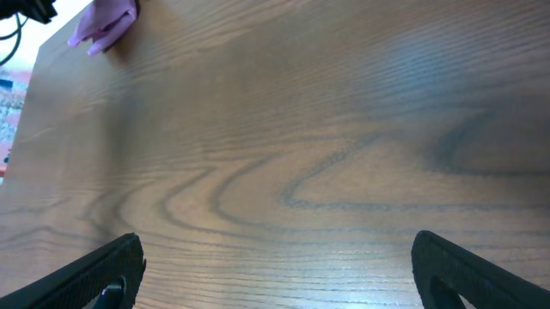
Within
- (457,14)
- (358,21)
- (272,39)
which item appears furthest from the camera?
(272,39)

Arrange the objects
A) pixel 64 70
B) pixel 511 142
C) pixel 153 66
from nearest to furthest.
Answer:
pixel 511 142 → pixel 153 66 → pixel 64 70

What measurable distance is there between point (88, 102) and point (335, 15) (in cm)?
54.3

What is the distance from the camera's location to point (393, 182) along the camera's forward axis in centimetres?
22.8

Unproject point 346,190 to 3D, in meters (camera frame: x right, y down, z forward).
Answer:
(0.066, 0.033, 0.247)

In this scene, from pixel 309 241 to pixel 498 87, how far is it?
192 mm

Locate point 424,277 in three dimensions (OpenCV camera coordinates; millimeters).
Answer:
(46, 38, 85)

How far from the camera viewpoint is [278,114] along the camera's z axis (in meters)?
0.307

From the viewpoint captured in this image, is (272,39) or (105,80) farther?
(105,80)

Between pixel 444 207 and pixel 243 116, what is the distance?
0.224m

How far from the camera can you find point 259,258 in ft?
0.912

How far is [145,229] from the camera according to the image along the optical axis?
0.384m

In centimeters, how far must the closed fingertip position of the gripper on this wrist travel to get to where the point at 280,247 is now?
18.3

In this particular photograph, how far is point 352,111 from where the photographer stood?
0.262 m

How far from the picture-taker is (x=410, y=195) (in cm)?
21.9

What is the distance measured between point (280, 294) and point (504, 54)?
269 mm

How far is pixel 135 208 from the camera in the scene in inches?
16.09

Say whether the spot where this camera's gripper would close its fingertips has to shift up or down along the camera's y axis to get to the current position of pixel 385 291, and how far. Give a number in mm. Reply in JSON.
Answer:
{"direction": "down", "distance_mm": 71}

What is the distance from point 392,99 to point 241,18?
0.799 feet

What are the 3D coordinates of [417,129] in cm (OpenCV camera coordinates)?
(11.9, -2.0, 22.8)

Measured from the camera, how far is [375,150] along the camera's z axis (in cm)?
24.2

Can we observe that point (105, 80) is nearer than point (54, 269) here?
No

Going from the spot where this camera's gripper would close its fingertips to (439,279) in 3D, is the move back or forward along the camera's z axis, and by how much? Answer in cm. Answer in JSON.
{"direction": "back", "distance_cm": 1.8}

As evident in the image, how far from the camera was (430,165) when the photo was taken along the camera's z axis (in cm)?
21.7

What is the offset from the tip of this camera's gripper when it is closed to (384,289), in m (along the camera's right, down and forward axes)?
(0.087, 0.070, 0.119)

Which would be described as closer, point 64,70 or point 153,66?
point 153,66

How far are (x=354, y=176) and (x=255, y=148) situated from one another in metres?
0.116
